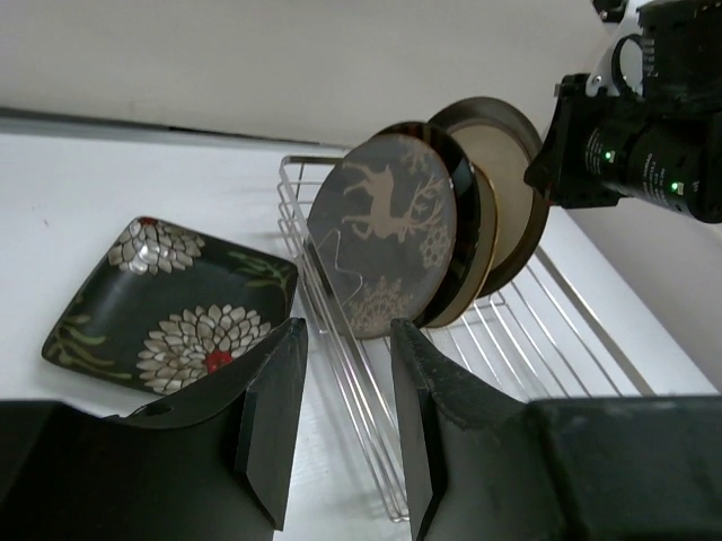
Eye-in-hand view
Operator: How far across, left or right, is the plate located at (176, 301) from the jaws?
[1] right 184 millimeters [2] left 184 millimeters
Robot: 2
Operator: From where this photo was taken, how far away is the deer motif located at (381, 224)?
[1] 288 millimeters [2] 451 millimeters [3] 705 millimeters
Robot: 2
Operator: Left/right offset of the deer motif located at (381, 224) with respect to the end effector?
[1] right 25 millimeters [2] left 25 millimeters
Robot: 1
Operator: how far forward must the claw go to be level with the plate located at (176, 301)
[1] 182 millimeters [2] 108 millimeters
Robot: 1
